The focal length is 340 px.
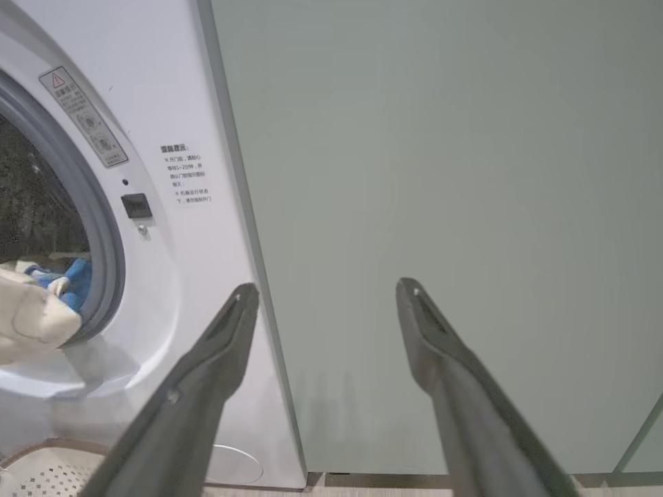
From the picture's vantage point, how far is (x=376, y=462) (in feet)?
1.436

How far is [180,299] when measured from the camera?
0.323 meters

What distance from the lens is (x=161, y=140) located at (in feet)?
0.809

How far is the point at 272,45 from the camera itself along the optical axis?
215mm

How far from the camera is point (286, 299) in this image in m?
0.312

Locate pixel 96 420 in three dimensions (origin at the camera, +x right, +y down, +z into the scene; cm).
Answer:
(-31.3, 22.9, 43.5)

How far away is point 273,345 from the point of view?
352 millimetres

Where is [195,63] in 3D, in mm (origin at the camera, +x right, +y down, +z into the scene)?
(-91, -124, 222)

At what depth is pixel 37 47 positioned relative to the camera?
0.234m

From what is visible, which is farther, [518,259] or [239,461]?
[239,461]

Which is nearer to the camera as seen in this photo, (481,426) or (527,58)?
(481,426)

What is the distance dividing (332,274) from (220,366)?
0.223 metres

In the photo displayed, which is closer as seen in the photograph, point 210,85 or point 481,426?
point 481,426

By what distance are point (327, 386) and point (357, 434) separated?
9.3 cm

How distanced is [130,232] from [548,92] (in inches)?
13.99

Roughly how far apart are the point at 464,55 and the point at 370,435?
0.404 m

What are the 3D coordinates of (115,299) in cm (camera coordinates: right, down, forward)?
(-23.0, 5.5, 35.4)

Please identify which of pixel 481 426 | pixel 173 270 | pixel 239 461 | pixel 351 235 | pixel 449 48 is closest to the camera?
pixel 481 426

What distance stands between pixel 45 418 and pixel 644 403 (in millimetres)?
752

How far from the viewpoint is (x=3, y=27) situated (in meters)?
0.227

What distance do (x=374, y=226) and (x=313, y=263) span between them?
0.204 ft

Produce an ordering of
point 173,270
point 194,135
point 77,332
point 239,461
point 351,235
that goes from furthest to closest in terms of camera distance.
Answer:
1. point 239,461
2. point 77,332
3. point 173,270
4. point 351,235
5. point 194,135

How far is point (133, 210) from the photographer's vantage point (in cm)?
29.6
